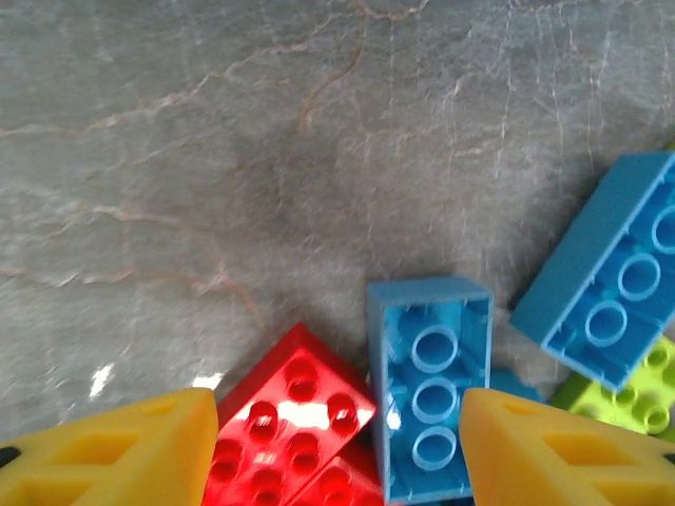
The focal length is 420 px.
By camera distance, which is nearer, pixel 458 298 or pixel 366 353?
pixel 458 298

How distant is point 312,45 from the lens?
0.116 meters

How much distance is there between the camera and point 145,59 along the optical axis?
0.369 feet

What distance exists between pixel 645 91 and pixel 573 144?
2.8 centimetres

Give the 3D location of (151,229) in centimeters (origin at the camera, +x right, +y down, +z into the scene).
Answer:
(-5.3, -0.7, 12.2)

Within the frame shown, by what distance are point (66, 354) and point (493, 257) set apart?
138 millimetres

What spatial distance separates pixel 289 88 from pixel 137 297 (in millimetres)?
77

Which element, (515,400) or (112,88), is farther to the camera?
(112,88)

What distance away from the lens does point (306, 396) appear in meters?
0.117

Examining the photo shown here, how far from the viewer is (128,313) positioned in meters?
0.126

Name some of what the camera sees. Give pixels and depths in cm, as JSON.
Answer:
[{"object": "red brick", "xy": [290, 423], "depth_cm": 11.8}, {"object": "upturned blue brick", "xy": [431, 391], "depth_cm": 12.2}]

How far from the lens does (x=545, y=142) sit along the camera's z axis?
0.130m

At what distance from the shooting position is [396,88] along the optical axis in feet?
0.398

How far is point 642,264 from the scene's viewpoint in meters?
0.119

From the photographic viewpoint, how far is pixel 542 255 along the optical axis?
0.451 ft

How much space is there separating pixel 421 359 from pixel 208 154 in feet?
0.277

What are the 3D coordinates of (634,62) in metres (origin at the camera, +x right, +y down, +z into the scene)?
(0.094, -0.059, 0.127)

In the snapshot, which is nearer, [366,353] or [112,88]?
[112,88]
